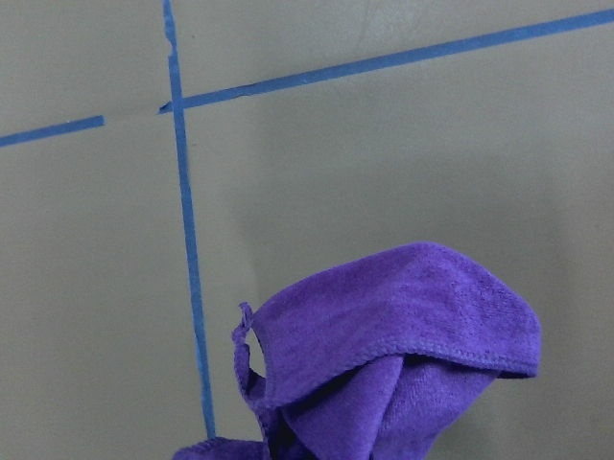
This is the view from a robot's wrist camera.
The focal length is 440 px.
Looking through the camera, the point at (144, 230) is about 15 inches away.
In this image, the depth of the point at (169, 145) is roughly 15 inches.
The distance from the point at (169, 145) to the point at (100, 289) is 6 inches.
The range from the camera to the point at (100, 289) is 16 inches.
In the depth comparison of the point at (127, 214) and the point at (585, 214), the closer one is the point at (585, 214).
In this image, the depth of the point at (87, 391) is roughly 16 inches.
The distance between the lens and the point at (285, 113) is 15 inches.
The direct distance between the point at (285, 113) and the point at (127, 214) works out to 7 inches.
